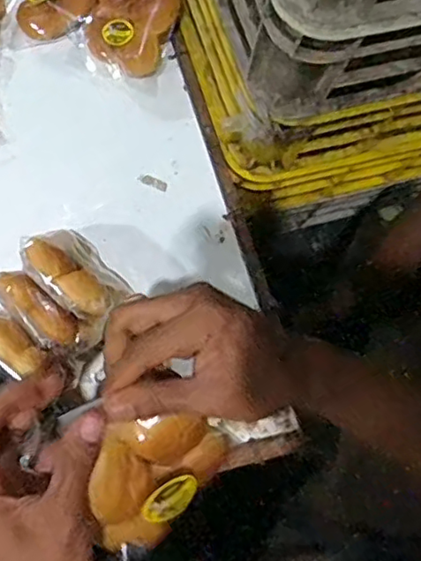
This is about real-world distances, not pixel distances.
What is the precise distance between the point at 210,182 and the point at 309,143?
0.401 ft

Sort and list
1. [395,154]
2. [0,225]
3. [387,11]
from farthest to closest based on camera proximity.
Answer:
1. [395,154]
2. [0,225]
3. [387,11]

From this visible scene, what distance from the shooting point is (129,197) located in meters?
0.705

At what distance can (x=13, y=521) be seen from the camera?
32.9 cm

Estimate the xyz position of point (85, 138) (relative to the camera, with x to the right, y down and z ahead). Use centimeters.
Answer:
(-15.5, -17.7, 71.0)

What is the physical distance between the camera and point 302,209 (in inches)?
35.29

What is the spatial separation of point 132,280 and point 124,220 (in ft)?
0.245

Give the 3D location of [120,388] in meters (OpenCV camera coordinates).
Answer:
(-0.054, 0.061, 0.348)

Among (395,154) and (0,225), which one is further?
(395,154)

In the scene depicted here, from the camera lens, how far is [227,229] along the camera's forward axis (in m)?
0.696

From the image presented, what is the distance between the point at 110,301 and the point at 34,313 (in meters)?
0.074

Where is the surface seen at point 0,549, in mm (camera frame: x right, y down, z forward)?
(-116, 146, 326)

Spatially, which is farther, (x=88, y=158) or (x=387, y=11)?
(x=88, y=158)

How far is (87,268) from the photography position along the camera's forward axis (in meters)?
0.603

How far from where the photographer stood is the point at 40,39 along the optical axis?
72.2 cm

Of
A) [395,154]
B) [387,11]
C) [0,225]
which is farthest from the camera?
[395,154]

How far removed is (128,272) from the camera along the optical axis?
26.74 inches

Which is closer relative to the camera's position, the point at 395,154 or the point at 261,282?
the point at 261,282

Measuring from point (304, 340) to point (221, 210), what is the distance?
17.9 centimetres

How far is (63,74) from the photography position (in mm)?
719

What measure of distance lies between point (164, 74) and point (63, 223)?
23.5 cm

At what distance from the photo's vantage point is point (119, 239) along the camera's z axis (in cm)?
69.1

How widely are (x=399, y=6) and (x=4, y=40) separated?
1.586 ft
